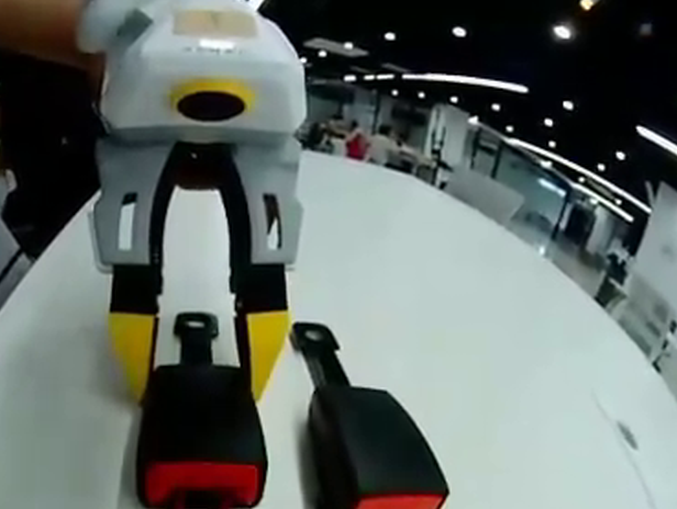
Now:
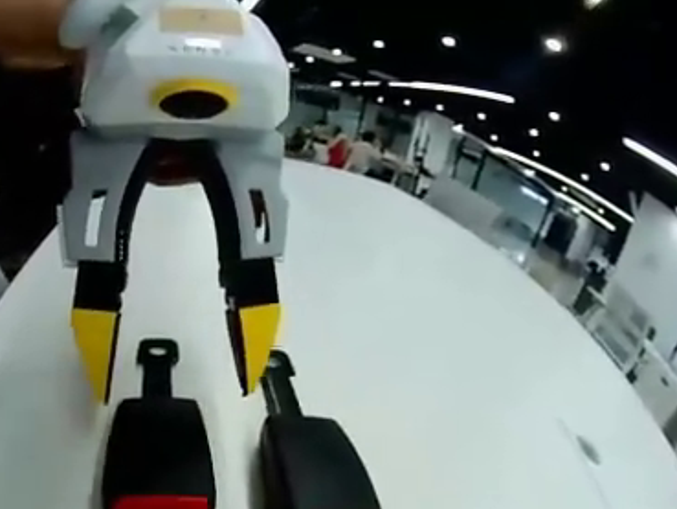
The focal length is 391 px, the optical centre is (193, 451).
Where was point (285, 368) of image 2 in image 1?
[328, 341]
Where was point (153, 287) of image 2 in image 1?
[188, 261]
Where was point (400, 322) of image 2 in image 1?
[438, 303]
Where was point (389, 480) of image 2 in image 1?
[444, 458]
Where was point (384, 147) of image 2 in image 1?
[401, 141]
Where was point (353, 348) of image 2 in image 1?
[394, 325]
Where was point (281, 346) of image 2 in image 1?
[320, 320]
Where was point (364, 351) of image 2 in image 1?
[406, 329]
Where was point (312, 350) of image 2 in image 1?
[354, 326]
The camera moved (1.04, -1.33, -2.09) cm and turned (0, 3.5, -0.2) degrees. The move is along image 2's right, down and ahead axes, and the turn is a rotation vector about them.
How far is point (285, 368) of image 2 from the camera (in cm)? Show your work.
Match in image 1: (328, 341)
Lens distortion: too large to triangulate
Estimated depth ~ 26.6 cm
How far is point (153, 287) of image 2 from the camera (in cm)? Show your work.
Match in image 1: (188, 261)
Lens distortion: too large to triangulate
Estimated depth ~ 34.2 cm
